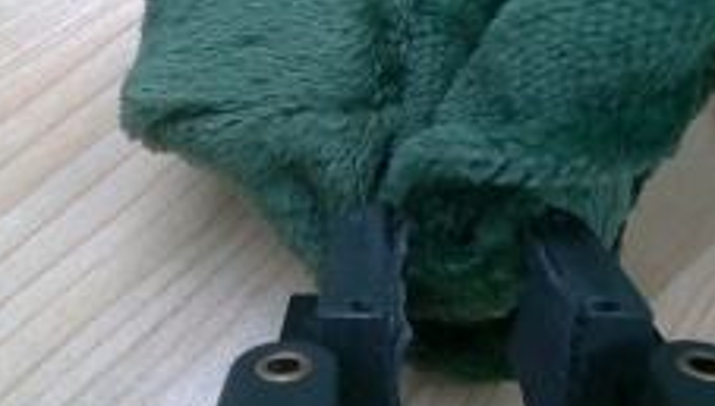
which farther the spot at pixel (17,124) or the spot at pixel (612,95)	the spot at pixel (17,124)
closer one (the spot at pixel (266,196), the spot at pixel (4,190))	the spot at pixel (266,196)
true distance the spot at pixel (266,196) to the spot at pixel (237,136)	1 cm
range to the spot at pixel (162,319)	13 cm
